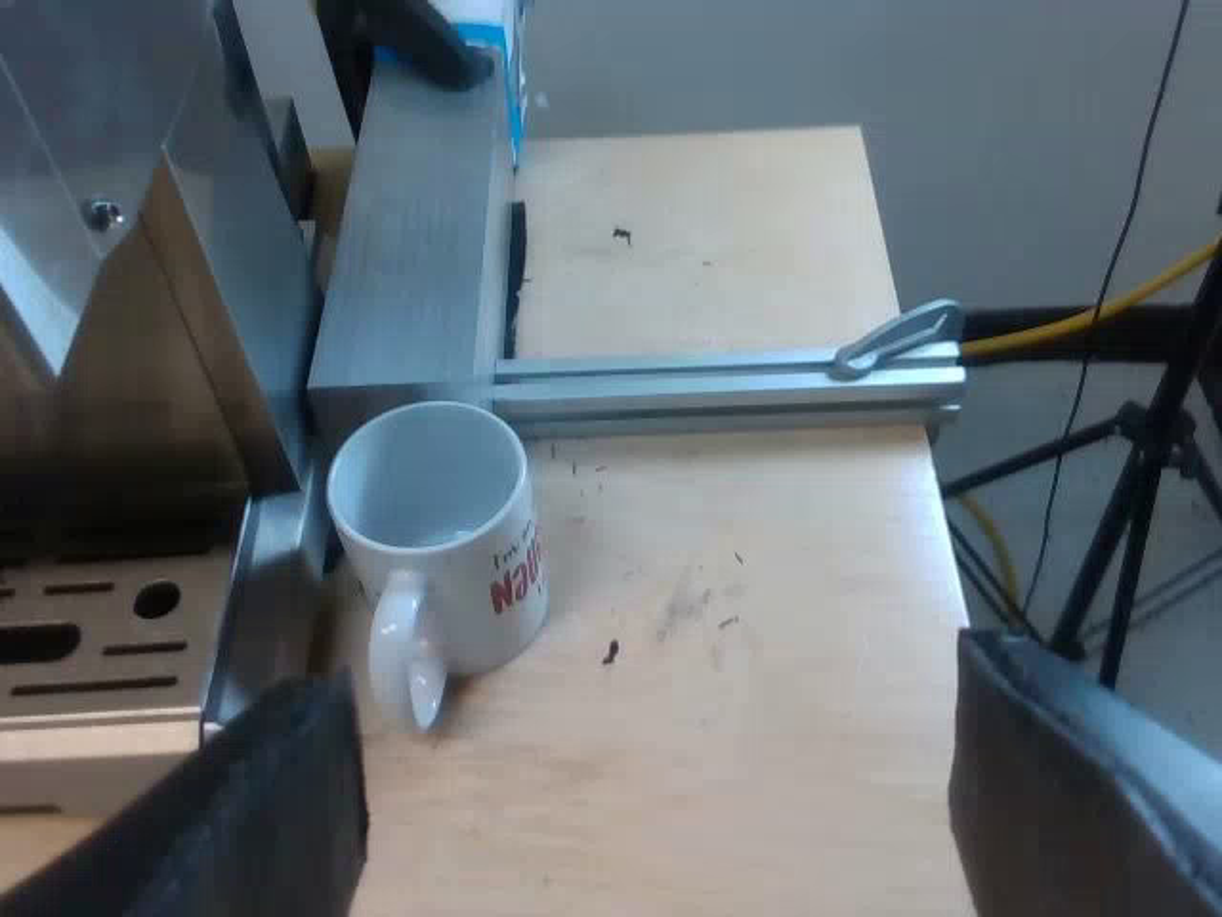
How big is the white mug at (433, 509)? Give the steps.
True span: about 12.1 cm
Edge pixels: (410, 407), (472, 673)
Apparent span = sqrt((472 - 410)^2 + (673 - 407)^2) = 273 px
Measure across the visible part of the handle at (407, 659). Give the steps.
True span: about 6.4 cm
Edge pixels: (407, 572), (407, 726)
Apparent span = 726 - 572 = 154 px
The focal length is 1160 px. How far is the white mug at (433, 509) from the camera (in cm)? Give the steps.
Depth = focal length * true span / apparent span = 1160 * 12.1 / 273 = 51.4 cm
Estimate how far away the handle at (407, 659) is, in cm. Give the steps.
Depth = focal length * true span / apparent span = 1160 * 6.4 / 154 = 48.2 cm
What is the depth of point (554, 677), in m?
0.522
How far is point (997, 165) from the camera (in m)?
1.345
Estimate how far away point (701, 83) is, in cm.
127.9
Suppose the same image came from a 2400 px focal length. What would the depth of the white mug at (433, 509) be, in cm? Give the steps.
Depth = focal length * true span / apparent span = 2400 * 12.1 / 273 = 106.4 cm
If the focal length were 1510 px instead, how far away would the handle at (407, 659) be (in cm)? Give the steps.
Depth = focal length * true span / apparent span = 1510 * 6.4 / 154 = 62.8 cm
